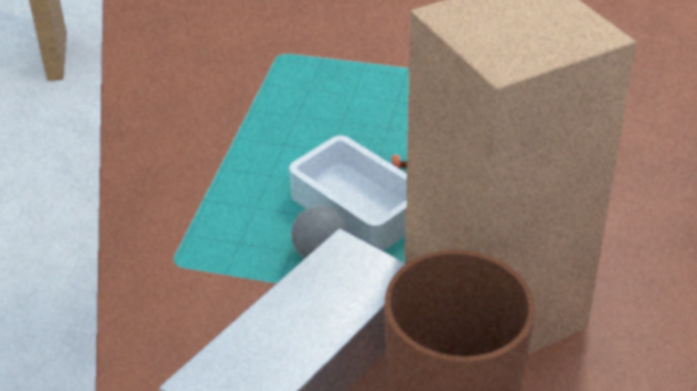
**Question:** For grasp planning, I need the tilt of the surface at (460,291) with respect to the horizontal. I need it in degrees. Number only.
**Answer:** 88

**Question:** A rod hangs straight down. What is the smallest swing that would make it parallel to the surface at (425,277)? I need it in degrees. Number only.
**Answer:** 1

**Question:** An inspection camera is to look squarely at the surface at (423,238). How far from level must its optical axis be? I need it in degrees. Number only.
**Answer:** 0

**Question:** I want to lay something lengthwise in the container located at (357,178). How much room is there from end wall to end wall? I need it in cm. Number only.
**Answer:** 9

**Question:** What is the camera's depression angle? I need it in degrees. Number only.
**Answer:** 41

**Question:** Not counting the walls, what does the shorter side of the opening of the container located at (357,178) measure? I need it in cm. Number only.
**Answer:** 5

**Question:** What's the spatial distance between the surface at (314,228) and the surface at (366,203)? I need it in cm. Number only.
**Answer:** 8

